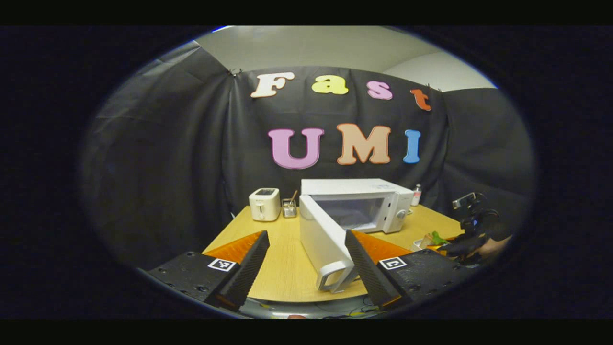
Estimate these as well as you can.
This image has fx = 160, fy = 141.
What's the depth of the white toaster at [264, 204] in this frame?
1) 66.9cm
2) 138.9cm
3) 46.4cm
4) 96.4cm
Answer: 1) 66.9cm
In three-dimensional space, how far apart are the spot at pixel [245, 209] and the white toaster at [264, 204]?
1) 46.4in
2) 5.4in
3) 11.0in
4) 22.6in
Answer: 3) 11.0in
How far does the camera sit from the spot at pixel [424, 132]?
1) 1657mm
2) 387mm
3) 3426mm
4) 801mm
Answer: 4) 801mm
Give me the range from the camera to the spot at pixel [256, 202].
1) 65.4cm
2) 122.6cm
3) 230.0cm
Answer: 1) 65.4cm
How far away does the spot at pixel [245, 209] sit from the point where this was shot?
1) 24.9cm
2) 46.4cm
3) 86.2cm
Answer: 3) 86.2cm
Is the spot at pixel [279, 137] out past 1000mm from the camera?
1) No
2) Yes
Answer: 1) No
